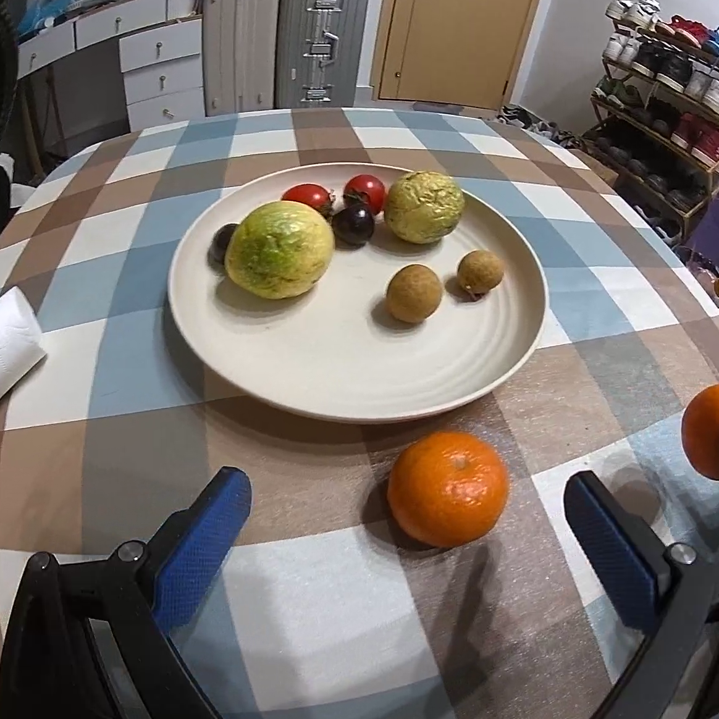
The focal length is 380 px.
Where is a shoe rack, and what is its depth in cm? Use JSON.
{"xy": [614, 68], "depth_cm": 126.2}
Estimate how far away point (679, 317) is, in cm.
28.8
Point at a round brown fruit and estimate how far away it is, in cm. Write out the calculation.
Location: (415, 291)
Opposite edges: (392, 315), (434, 273)
Span in pixels = √((434 - 392)² + (315 - 273)²) = 59 px
Actual span ≈ 3.2 cm
Depth = focal length × actual span / span in pixels = 380 × 3.2 / 59 = 20.6 cm
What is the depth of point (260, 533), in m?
0.139
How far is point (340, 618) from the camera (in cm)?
12.4
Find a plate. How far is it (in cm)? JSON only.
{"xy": [325, 353], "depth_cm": 19.6}
